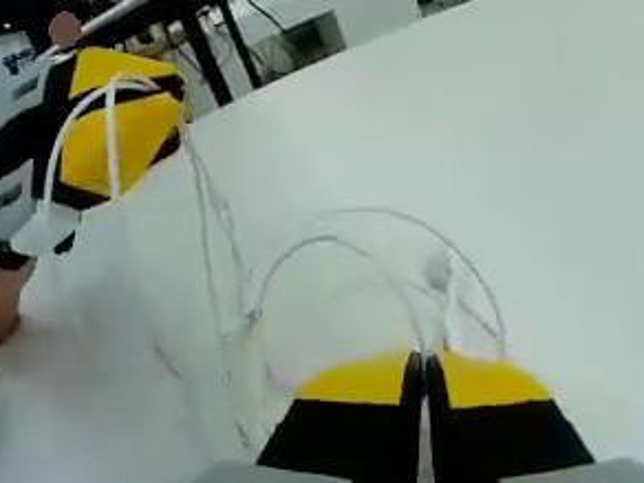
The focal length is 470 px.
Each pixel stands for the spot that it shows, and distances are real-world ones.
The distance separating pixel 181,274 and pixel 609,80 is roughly 12.1 in.
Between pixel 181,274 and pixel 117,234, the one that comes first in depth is pixel 181,274.
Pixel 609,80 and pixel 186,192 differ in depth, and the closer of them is pixel 609,80.
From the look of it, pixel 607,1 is 15.0 in from the camera.
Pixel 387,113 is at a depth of 13.8 in.
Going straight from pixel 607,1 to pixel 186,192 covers 18.6 in.
